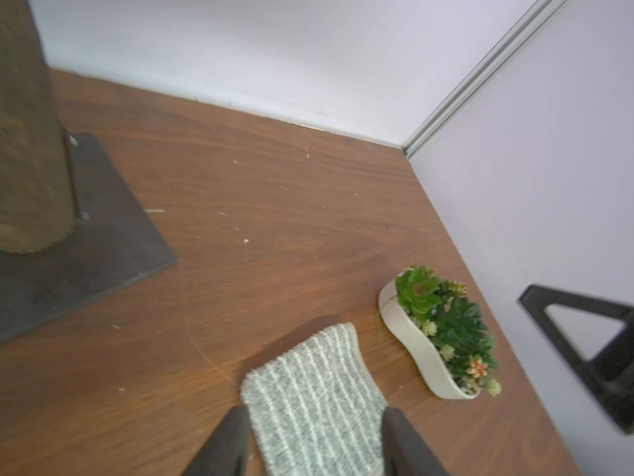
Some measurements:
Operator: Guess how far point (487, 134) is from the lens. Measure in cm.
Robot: about 59.9 centimetres
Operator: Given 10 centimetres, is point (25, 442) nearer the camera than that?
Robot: no
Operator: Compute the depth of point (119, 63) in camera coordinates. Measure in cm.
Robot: about 31.5 centimetres
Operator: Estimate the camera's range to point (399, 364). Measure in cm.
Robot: about 34.3 centimetres
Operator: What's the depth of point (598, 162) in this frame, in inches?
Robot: about 18.7 inches
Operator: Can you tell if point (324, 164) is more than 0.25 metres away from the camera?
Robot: yes
